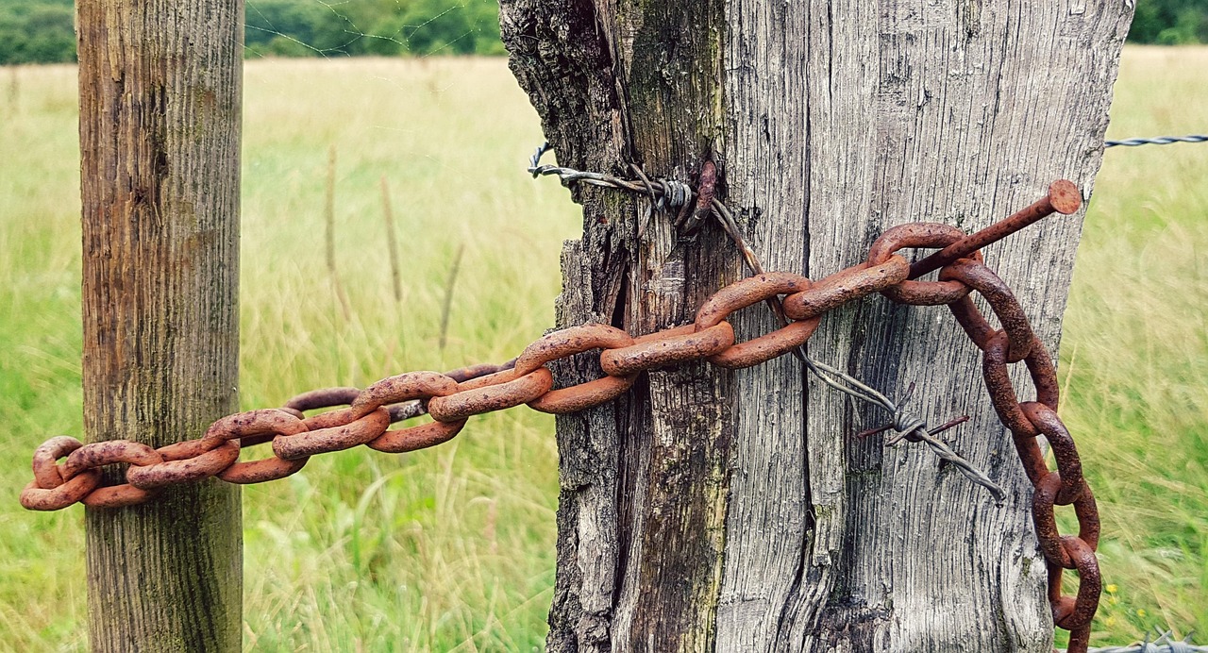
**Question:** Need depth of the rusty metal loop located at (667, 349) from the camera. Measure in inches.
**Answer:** Around 15.5 in.

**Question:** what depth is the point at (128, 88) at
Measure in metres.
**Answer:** Around 0.425 m.

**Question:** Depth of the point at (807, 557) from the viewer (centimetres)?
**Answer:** Around 44.1 cm.

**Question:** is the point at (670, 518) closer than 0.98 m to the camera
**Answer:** Yep.

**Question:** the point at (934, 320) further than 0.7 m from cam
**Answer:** Nope.

